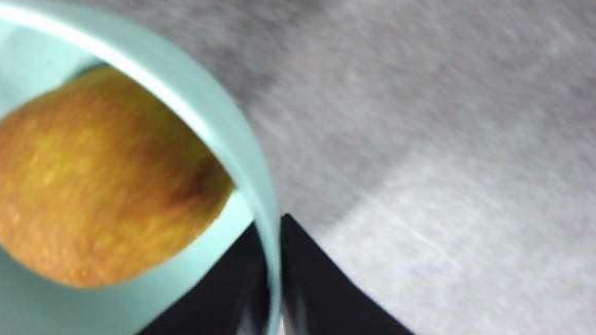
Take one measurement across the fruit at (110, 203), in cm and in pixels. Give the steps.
Physical span: about 5.3 cm
Endpoints: (25, 104), (160, 261)
Span in pixels = sqrt((160 - 25)^2 + (261 - 104)^2) = 207 px
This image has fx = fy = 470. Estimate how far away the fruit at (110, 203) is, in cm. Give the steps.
Depth = focal length * physical span / span in pixels = 470 * 5.3 / 207 = 12.0 cm
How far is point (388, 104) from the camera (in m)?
0.139
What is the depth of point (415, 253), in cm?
15.8
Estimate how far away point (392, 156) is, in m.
0.145
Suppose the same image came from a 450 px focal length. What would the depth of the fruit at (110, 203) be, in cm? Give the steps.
Depth = focal length * physical span / span in pixels = 450 * 5.3 / 207 = 11.5 cm
